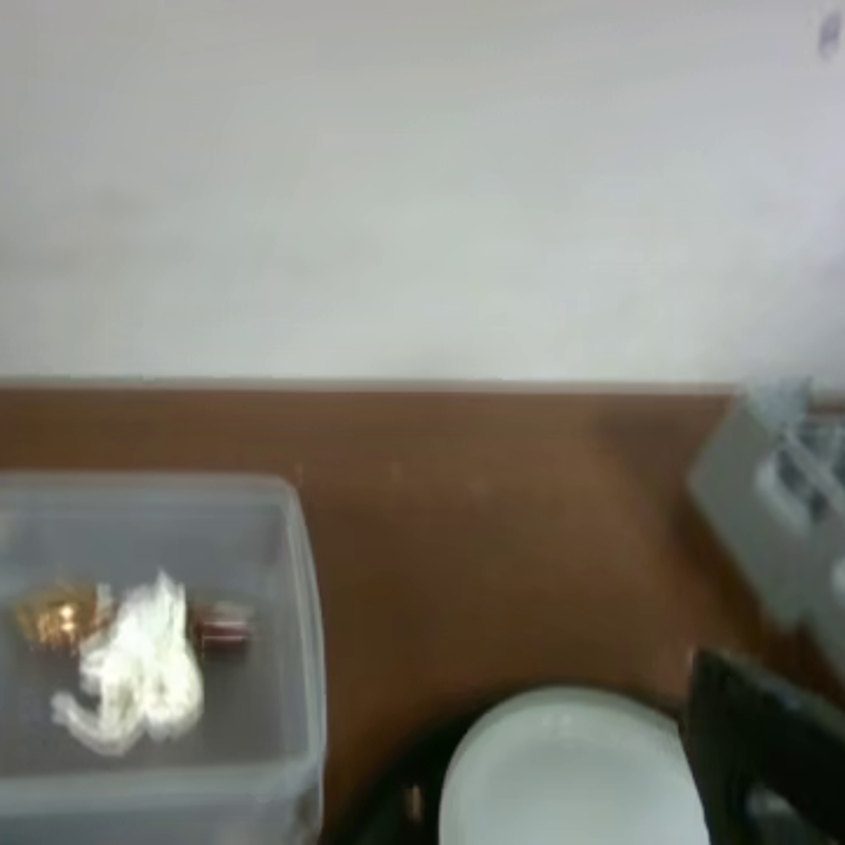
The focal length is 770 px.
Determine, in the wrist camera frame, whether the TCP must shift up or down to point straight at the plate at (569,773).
down
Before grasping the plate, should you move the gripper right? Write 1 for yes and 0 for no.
1
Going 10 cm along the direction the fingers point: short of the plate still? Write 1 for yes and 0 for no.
1
